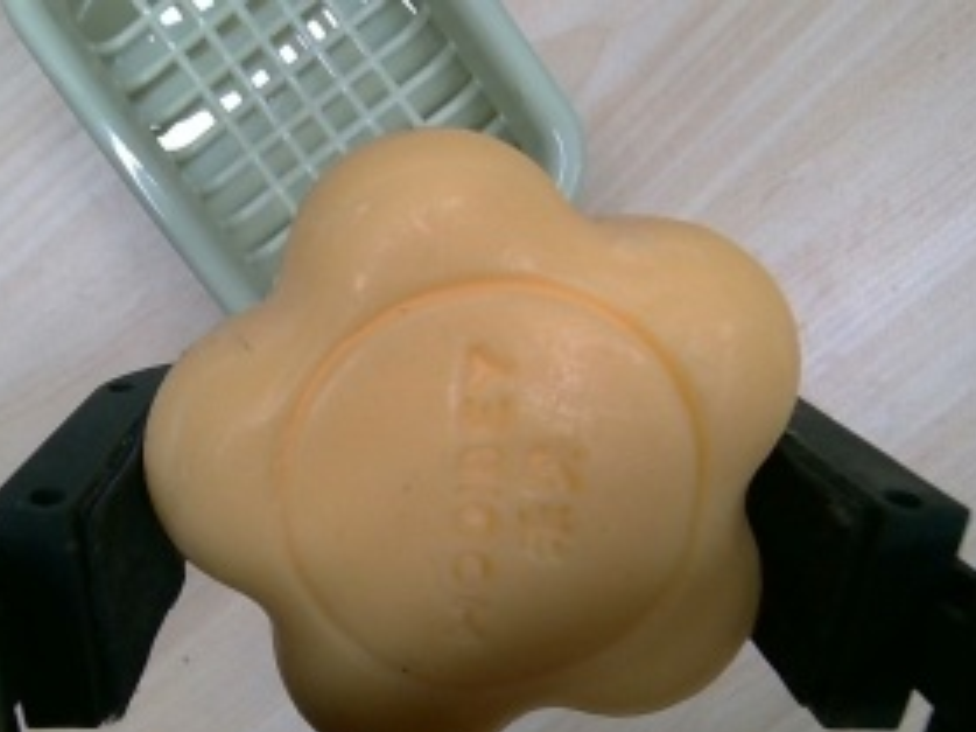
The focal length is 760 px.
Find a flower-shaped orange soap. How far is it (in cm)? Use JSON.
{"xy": [463, 436], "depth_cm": 6.8}
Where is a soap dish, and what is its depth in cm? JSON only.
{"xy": [225, 92], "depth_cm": 18.3}
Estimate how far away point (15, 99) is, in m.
0.192
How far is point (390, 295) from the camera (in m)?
0.069
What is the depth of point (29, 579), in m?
0.071
